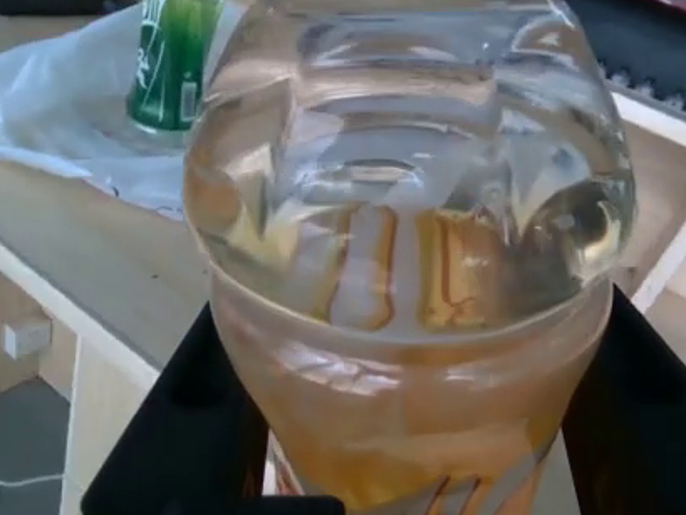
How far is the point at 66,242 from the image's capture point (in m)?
0.369

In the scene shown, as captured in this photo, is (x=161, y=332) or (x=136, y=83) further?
(x=136, y=83)

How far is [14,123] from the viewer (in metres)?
0.427

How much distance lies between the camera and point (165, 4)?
46.1 cm

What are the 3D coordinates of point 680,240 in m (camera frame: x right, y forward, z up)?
(0.314, 0.498, 0.016)

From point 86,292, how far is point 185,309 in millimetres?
57

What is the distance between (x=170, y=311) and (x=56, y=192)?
15.2 cm

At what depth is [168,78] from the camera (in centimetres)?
49.6

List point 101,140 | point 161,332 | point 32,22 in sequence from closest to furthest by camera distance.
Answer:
point 161,332 → point 101,140 → point 32,22

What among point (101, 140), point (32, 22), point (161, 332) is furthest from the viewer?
point (32, 22)

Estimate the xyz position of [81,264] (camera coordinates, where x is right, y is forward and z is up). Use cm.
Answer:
(-16.5, 35.4, -0.4)

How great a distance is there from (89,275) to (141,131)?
0.218 meters

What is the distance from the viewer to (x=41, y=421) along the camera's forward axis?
4.349 ft

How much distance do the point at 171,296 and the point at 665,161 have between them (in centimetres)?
51.0

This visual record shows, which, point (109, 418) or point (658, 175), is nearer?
point (109, 418)

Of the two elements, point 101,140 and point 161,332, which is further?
point 101,140

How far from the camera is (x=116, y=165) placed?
38.8 cm

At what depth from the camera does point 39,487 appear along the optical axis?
119.9 cm

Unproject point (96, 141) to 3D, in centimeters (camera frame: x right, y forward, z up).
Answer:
(-21.2, 48.0, 9.9)

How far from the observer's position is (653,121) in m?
0.515

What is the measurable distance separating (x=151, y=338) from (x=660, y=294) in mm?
487

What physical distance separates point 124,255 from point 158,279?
0.105 feet

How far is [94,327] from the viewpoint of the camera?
1.027ft
